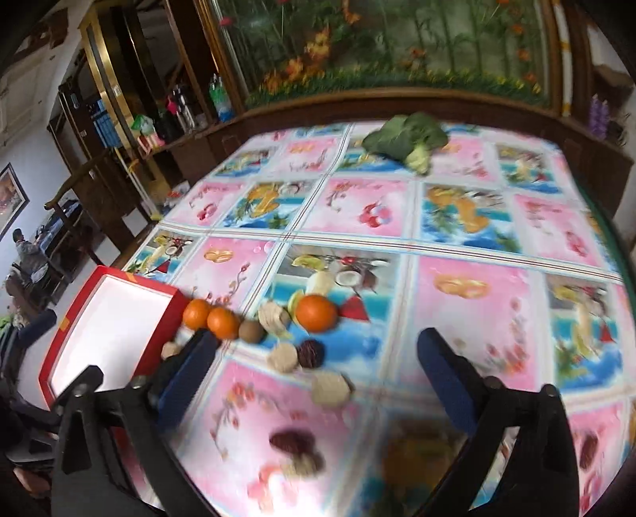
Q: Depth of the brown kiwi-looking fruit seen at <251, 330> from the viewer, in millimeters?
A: 201 millimeters.
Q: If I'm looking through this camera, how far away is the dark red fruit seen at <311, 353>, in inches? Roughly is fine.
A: 7 inches.
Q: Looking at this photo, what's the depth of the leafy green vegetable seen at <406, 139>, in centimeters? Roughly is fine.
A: 31 centimeters.
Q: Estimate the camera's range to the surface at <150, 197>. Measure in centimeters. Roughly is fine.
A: 173 centimeters.
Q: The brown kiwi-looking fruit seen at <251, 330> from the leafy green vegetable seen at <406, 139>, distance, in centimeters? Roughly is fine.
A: 33 centimeters.
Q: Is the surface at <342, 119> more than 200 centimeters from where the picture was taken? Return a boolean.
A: False
